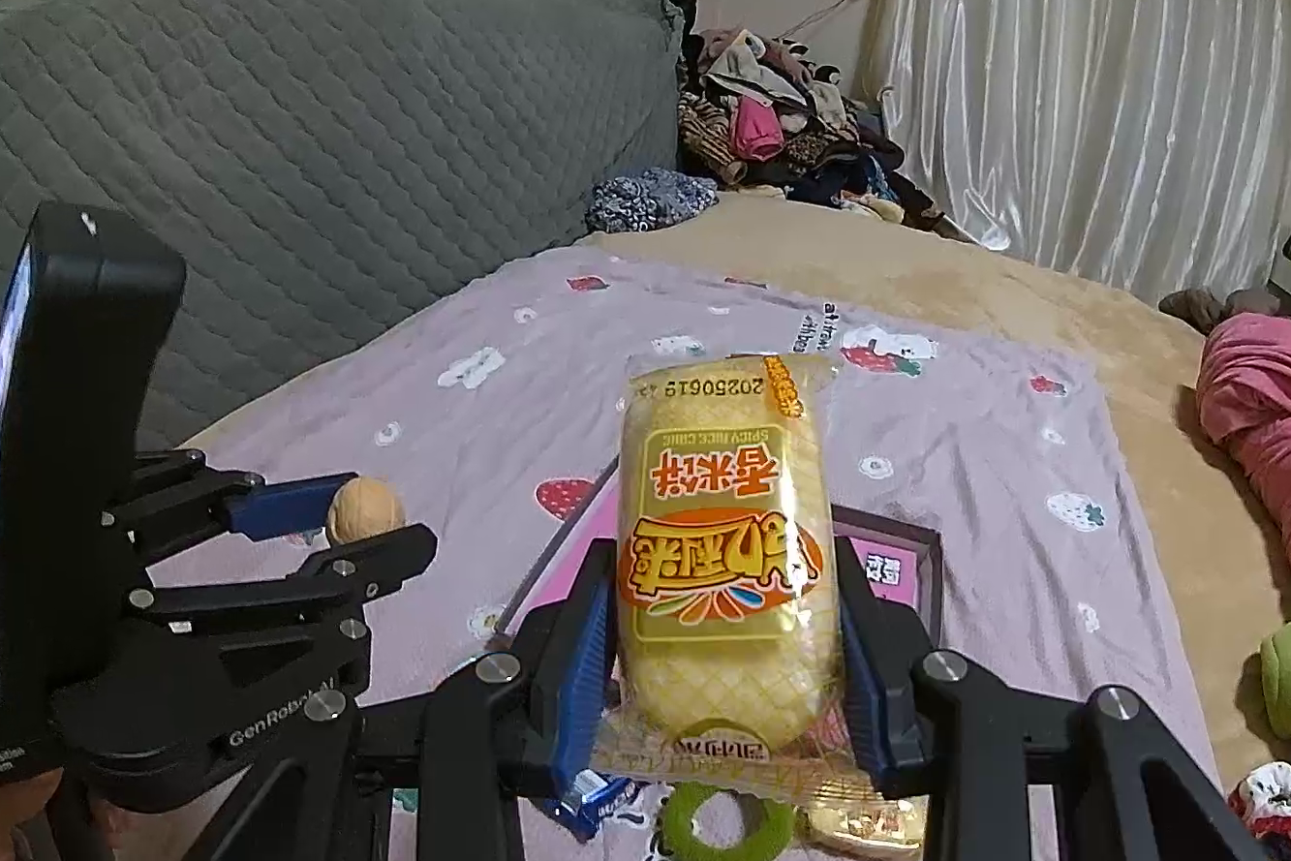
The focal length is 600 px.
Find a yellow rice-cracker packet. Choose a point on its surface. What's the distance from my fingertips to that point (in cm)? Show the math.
Where the fingertips would meet: at (730, 563), depth: about 12.9 cm
Yellow rice-cracker packet: at (726, 564), depth: about 9.6 cm
Ahead = object depth - fingertip depth = 9.6 - 12.9 = -3.3 cm
Right of the fingertips: about -0.1 cm
Down from the fingertips: about -0.9 cm
Distance = sqrt(ahead^2 + right^2 + down^2) = sqrt((-3.3)^2 + (-0.1)^2 + (-0.9)^2) = 3.4 cm
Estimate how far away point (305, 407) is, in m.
0.559
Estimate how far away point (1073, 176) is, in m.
2.131
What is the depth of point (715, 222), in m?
1.396
